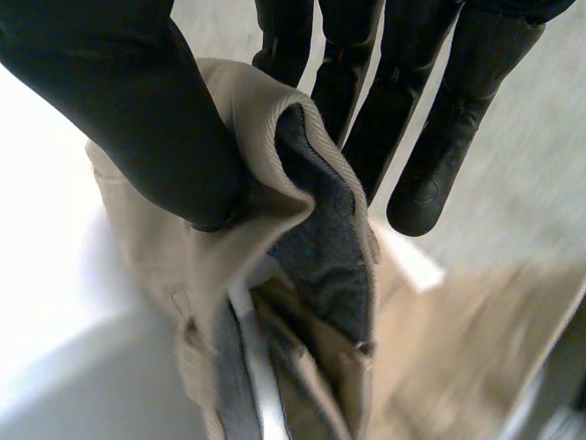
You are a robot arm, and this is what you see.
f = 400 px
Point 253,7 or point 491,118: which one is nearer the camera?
Point 491,118.
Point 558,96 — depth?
21.9 inches.
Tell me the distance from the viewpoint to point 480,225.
24.8 inches.
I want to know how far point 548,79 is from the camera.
22.0 inches.
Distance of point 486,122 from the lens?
23.6 inches.
